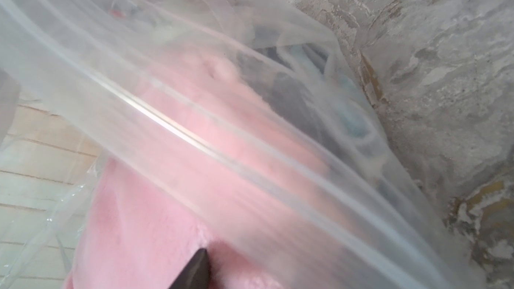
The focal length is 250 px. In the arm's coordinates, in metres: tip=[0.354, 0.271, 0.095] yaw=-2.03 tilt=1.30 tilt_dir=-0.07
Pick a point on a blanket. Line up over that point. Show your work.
Blanket: pixel (135, 248)
Spot straight below the gripper: (278, 262)
Offset right in the image ≈ -0.060 m
Offset up in the image ≈ 0.009 m
Image right, in the arm's axes = (cos(yaw), sin(yaw)) = (cos(-2.03), sin(-2.03)) = (-0.443, -0.896)
Image up, in the arm's axes = (-sin(yaw), cos(yaw)) = (0.896, -0.443)
Move = offset right × image right + offset up × image up = -0.060 × (-0.443, -0.896) + 0.009 × (0.896, -0.443) = (0.035, 0.050) m
Target = tip + move = (0.354, 0.271) + (0.035, 0.050) = (0.389, 0.321) m
Distance to move = √(0.035² + 0.050²) = 0.061 m
Lined up already (within 0.02 m)? 0.061 ≥ 0.02, so no
